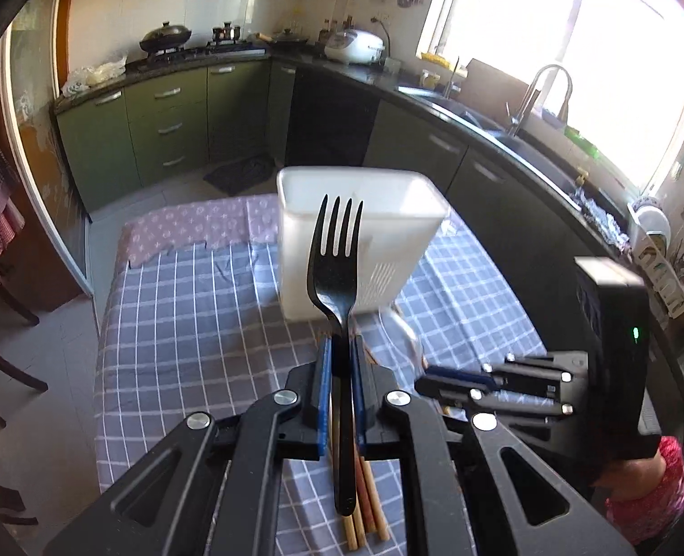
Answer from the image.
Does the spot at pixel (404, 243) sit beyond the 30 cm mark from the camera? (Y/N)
N.
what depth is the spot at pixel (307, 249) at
21.1 cm.
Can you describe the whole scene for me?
This is a kitchen with dark counters running around the corner and a bright window on the right. In the middle is a surface covered with a blue and white checked cloth, with a white bin and some utensils on it. Gripper jaws are in the foreground, and a second gripper is held by a person at the right.
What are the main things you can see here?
There are grippers, forks, a white bin, chopsticks, a checked cloth, and kitchen cabinets with a sink and a stove.
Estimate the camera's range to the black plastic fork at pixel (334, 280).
13.2 cm.
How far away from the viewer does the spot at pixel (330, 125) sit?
116.2 cm.
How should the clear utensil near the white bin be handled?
Grip it gently by the handle.
